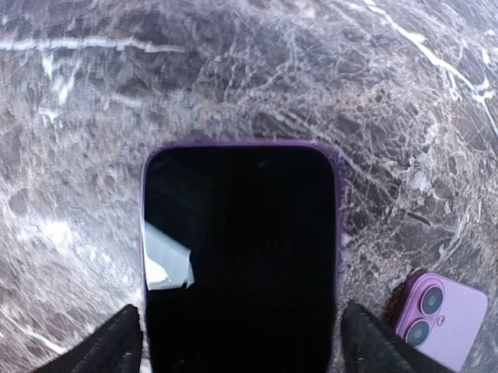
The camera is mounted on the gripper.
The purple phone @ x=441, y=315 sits 0.10 m from the gripper's fingertips.
